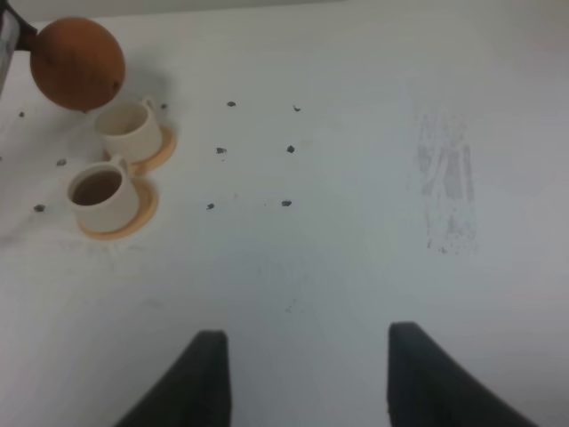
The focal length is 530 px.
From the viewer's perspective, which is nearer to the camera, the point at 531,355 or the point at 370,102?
the point at 531,355

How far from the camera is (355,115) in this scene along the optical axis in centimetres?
54.4

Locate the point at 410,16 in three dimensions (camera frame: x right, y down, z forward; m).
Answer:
(0.152, -0.239, 0.644)

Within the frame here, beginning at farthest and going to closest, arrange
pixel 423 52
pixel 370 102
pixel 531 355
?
1. pixel 423 52
2. pixel 370 102
3. pixel 531 355

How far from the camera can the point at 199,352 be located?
0.103 m

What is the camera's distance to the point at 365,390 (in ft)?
1.185

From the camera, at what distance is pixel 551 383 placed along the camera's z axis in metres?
0.347

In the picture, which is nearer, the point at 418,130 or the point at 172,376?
the point at 172,376

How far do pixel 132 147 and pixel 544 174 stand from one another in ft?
1.220

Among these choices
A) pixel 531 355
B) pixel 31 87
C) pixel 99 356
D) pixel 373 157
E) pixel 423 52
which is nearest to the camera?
pixel 531 355

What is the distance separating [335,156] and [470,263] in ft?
0.540

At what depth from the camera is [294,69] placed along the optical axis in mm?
611

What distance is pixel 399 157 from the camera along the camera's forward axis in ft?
1.632

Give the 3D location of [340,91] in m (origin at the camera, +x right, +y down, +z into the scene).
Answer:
(0.062, -0.135, 0.573)

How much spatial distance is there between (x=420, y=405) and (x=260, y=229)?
37.4 cm

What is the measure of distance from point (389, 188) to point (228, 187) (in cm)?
15.0

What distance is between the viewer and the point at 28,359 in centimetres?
41.5

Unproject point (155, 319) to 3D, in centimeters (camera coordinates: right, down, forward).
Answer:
(-10.0, 8.0, 42.1)

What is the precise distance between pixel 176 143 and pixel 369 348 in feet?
0.979

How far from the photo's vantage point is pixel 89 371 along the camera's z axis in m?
0.401

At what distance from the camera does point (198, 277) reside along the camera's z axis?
1.449ft

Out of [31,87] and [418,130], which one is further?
[31,87]

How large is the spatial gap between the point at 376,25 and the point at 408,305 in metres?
0.384
